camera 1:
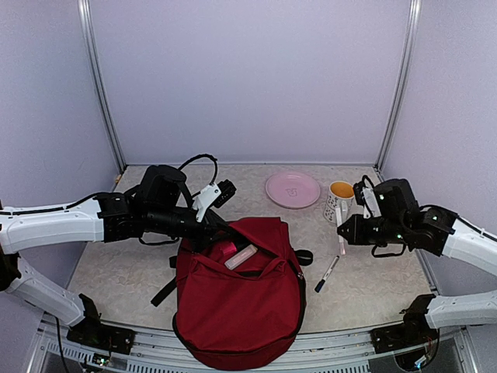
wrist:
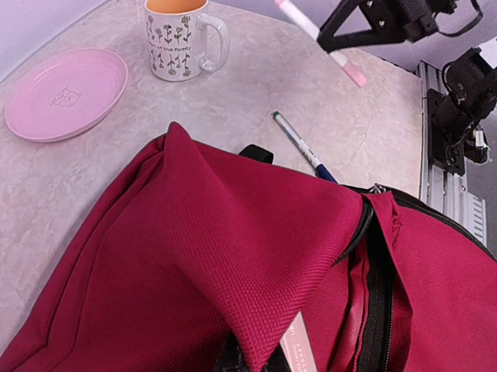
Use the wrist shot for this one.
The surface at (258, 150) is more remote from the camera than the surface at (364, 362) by 0.20 m.
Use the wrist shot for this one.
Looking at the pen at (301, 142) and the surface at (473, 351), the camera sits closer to the surface at (473, 351).
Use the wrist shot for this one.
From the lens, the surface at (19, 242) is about 0.28 m away.
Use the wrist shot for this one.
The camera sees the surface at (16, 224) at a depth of 0.29 m.
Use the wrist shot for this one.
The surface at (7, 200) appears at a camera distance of 0.30 m.
